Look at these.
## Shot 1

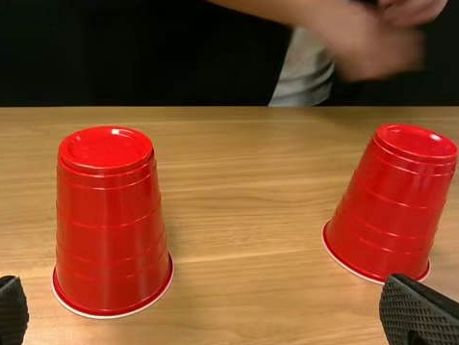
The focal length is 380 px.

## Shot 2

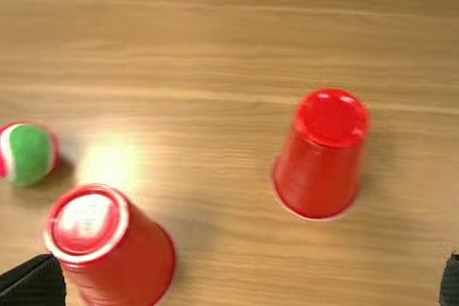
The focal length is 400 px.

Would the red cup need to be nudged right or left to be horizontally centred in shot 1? left
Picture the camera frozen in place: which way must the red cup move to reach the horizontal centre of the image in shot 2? right
